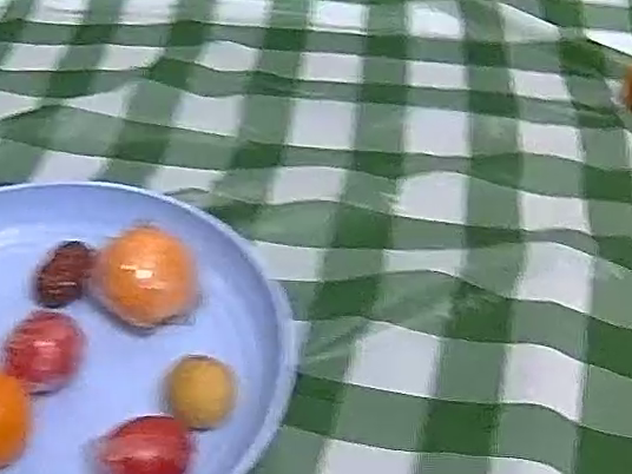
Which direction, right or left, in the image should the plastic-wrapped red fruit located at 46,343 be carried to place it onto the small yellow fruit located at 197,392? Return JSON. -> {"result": "right"}
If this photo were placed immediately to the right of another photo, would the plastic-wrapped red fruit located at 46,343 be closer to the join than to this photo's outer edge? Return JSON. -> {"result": "yes"}
